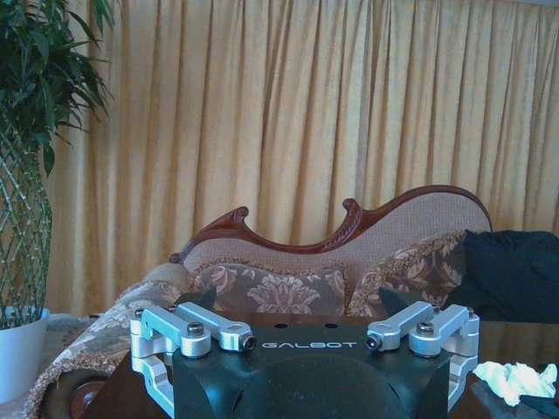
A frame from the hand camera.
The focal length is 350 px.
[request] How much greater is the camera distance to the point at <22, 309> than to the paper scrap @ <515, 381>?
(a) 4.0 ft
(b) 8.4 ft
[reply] (a)
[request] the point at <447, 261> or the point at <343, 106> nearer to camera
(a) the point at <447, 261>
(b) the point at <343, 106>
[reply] (a)
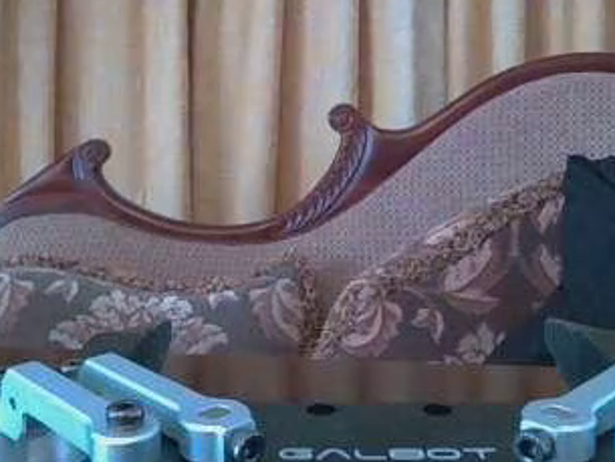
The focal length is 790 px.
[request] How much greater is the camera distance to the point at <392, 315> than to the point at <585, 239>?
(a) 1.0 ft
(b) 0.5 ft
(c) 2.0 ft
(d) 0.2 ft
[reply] (a)
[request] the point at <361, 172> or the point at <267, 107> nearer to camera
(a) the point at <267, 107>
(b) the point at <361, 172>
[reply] (b)
